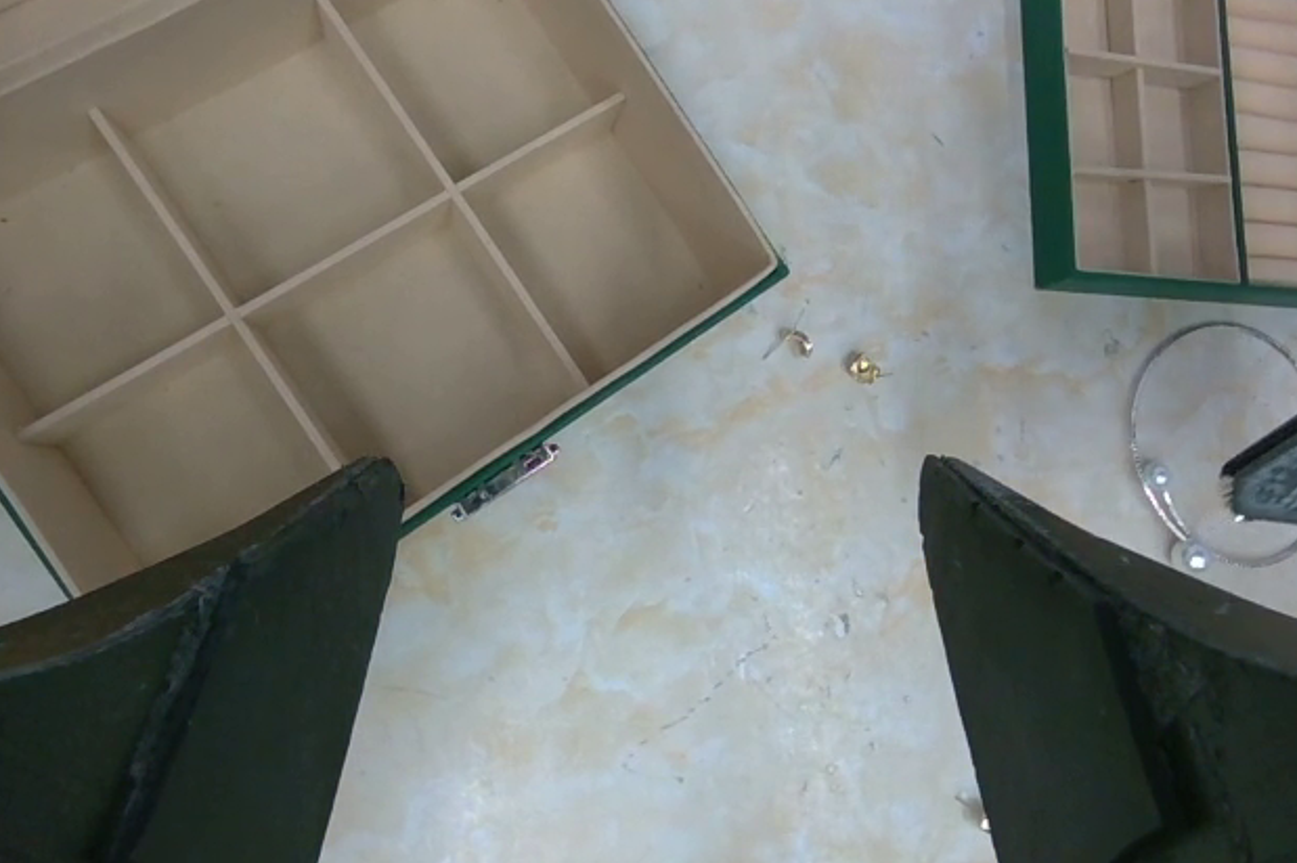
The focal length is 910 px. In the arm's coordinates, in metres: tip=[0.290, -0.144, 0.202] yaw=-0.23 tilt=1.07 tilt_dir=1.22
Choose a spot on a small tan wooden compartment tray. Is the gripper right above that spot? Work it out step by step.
Small tan wooden compartment tray: at (304, 237)
Where the gripper would land: (545, 509)
Offset right in the picture: about -0.088 m
Offset up in the picture: about 0.094 m
Picture right, in the arm's axes = (cos(yaw), sin(yaw)) = (cos(-0.23), sin(-0.23)) = (0.974, -0.228)
Picture up, in the arm's axes = (-sin(yaw), cos(yaw)) = (0.228, 0.974)
Move = offset right * picture right + offset up * picture up = -0.088 * (0.974, -0.228) + 0.094 * (0.228, 0.974) = (-0.064, 0.112) m
New position = tip + move = (0.290, -0.144) + (-0.064, 0.112) = (0.226, -0.032) m
Length of the move = sqrt((-0.064)^2 + 0.112^2) = 0.129 m
Lined up (within 0.02 m)? 0.129 >= 0.02, so no
